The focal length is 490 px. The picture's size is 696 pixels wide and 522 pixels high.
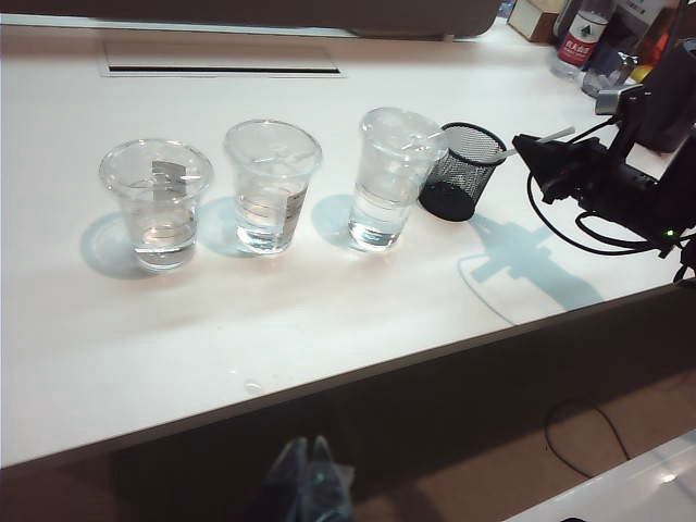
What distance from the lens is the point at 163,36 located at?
84.3 cm

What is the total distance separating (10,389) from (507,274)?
1.735 feet

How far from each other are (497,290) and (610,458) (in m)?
1.004

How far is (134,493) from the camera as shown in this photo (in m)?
1.028

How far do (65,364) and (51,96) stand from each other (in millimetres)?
429

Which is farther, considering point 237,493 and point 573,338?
point 573,338

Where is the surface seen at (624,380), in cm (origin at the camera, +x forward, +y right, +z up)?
(151.6, 81.7, -36.0)

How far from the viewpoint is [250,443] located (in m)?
1.147

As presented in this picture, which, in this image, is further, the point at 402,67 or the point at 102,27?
the point at 402,67

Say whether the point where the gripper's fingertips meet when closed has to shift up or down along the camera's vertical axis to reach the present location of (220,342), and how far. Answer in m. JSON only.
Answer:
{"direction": "down", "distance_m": 0.038}

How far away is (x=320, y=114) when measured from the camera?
0.788 metres

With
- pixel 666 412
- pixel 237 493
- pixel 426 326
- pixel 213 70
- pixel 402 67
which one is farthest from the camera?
pixel 666 412

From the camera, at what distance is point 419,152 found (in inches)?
19.66

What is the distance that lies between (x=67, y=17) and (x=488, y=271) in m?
0.778

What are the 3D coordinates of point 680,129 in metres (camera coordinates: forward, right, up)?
(0.922, 0.601, 0.246)

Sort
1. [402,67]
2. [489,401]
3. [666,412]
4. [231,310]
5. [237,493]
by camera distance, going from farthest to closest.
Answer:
[666,412] → [489,401] → [237,493] → [402,67] → [231,310]

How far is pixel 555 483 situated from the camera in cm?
123.6

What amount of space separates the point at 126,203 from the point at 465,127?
43.0cm

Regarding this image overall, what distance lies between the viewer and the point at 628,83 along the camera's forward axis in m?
1.125

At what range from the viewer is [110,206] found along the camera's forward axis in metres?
0.556

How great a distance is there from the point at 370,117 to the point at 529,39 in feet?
3.029

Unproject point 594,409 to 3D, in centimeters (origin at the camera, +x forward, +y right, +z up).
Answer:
(141.6, 67.6, -42.0)

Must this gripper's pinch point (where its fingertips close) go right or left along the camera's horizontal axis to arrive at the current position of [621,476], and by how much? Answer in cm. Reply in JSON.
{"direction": "right", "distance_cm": 23.3}

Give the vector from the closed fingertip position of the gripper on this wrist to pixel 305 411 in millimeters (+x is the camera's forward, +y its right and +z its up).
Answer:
(1128, -120, -332)

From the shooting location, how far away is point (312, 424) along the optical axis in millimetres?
1204

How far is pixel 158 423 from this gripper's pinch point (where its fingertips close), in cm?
35.8

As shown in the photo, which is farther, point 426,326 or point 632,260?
point 632,260
